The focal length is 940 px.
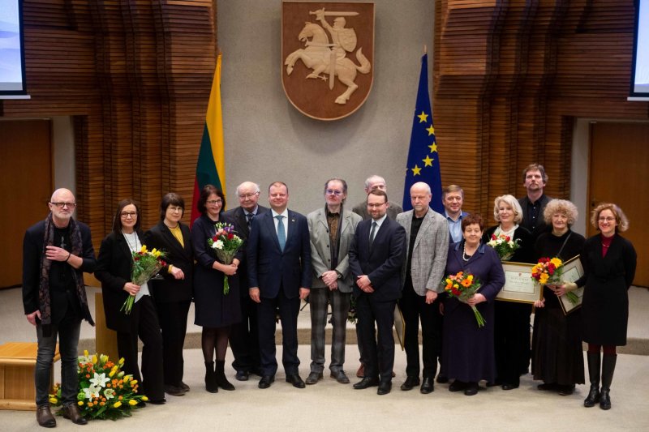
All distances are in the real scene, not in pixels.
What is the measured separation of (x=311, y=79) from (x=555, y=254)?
3.74 m

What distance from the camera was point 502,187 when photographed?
30.3 ft

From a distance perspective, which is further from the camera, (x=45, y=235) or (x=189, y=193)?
(x=189, y=193)

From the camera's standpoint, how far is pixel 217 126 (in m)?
8.66

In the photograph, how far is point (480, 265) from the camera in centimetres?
637

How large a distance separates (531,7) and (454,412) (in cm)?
425

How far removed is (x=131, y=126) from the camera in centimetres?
927

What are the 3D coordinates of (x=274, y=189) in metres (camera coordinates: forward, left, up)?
(6.55, 0.35, 0.19)

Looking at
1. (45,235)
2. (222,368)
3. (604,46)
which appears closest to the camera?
(45,235)

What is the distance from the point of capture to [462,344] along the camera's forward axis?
6441 millimetres

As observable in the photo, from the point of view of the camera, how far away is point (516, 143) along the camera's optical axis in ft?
30.7

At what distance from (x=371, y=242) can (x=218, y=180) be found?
257 cm

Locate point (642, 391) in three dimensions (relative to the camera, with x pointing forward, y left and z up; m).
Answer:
(6.72, -2.29, -1.27)

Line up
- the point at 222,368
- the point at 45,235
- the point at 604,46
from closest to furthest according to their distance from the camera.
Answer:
the point at 45,235, the point at 222,368, the point at 604,46

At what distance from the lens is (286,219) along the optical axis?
6598 millimetres

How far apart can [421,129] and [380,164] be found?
1.16 meters

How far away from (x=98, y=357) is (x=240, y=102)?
3908 mm

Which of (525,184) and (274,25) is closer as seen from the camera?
(525,184)

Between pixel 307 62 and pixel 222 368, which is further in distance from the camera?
pixel 307 62

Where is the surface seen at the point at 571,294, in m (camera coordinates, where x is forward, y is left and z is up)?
(6.33, -1.67, -0.53)

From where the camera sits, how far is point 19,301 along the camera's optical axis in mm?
9172

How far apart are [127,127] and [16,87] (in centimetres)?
141

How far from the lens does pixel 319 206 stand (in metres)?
9.76
